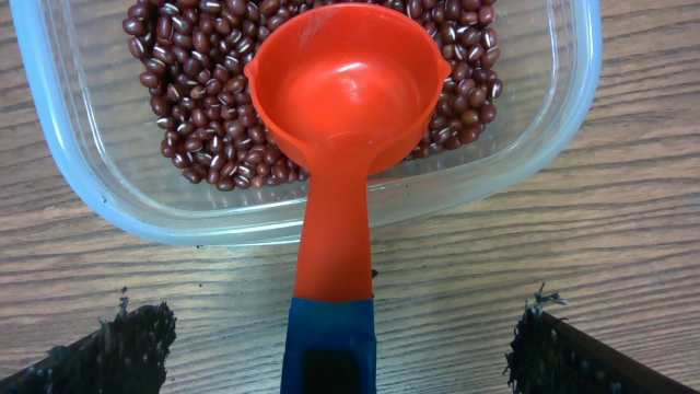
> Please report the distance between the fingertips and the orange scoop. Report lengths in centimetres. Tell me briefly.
About 9.0 centimetres from the orange scoop.
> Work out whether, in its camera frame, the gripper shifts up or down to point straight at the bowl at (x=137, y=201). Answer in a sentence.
It has to go up to point at the bowl.
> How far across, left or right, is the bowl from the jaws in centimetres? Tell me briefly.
Estimate: 6.1 centimetres left.
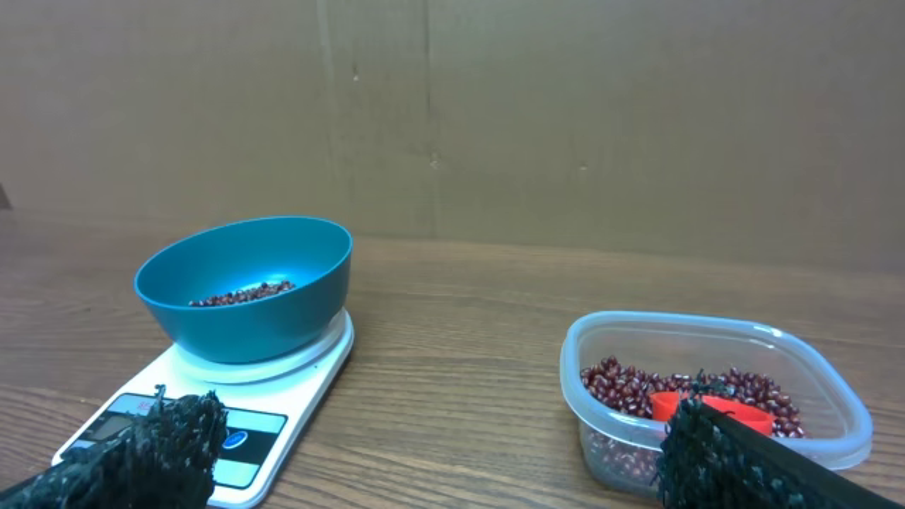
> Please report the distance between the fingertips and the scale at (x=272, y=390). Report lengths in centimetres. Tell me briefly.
About 29.1 centimetres from the scale.
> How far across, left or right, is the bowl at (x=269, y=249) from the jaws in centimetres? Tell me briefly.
Estimate: 17.9 centimetres left.
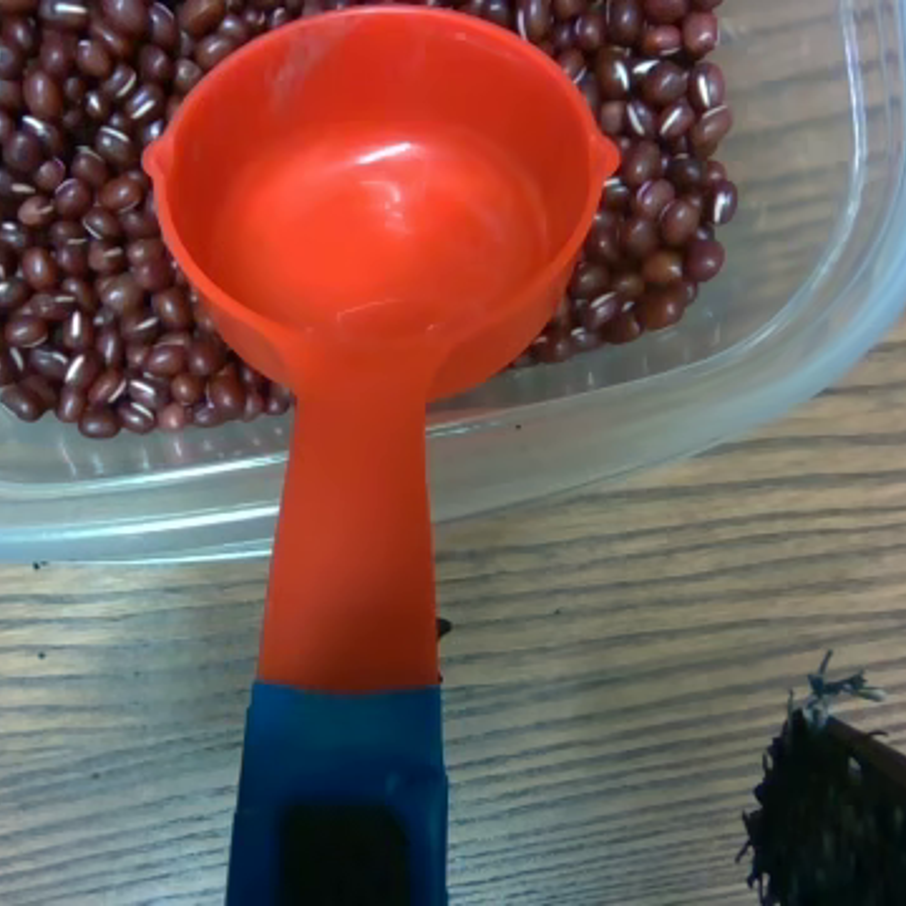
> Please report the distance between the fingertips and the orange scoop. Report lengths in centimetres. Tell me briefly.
About 8.9 centimetres from the orange scoop.
